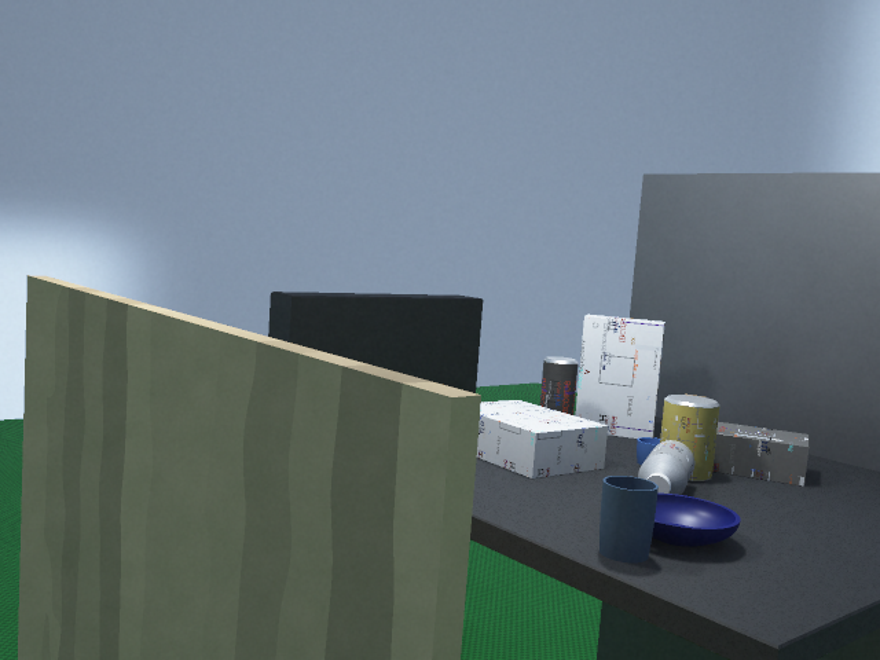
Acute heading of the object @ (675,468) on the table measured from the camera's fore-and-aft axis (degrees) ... 21
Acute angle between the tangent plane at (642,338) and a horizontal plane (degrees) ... 90
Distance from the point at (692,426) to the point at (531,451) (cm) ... 22.4
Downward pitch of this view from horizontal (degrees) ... 6
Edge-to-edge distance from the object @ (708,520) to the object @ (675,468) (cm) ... 2.6
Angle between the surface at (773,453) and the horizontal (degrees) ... 90
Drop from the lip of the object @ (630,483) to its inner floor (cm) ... 7.2
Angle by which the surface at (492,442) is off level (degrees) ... 90
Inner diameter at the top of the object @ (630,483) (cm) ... 5.0
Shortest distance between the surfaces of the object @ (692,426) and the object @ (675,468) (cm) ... 1.3
